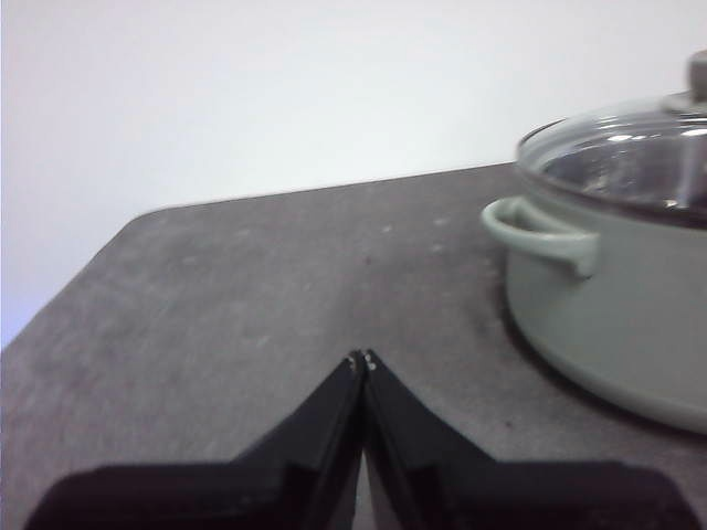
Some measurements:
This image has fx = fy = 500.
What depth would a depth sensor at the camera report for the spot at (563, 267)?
11.1 in

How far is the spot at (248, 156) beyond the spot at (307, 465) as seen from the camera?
28.2 in

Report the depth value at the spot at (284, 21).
27.4 in

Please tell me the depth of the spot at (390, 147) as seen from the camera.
31.2 in

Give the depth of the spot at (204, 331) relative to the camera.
17.9 in

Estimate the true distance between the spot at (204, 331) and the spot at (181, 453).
5.7 in

